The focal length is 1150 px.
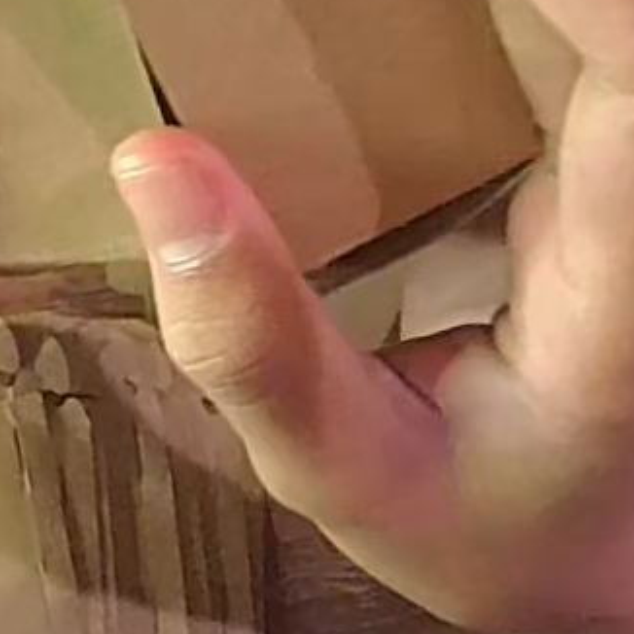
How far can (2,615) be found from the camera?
35.3cm

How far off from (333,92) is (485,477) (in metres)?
0.056

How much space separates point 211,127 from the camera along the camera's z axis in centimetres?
13.3

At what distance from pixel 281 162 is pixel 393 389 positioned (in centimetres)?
3.7

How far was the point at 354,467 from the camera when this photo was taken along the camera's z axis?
153 millimetres

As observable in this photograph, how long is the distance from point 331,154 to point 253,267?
17mm

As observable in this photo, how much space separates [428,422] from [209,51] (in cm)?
5.9

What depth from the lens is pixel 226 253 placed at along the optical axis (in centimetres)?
13.4

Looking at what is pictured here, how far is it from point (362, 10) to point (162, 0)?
0.022 m

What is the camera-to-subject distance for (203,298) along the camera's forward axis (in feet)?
0.448

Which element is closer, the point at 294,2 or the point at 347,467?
the point at 294,2

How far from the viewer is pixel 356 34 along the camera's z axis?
0.432ft

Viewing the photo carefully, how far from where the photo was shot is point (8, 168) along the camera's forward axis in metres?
0.149

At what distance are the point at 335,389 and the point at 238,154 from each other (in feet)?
0.108

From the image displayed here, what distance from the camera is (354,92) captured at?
0.136m

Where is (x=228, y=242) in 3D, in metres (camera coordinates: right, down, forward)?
(-0.010, -0.009, 0.134)

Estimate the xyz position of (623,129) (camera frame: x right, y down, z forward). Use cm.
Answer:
(2.9, -1.8, 11.4)

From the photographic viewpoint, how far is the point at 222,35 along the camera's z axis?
0.128 metres

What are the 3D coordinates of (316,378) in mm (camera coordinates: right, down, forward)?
(0, 8, 144)
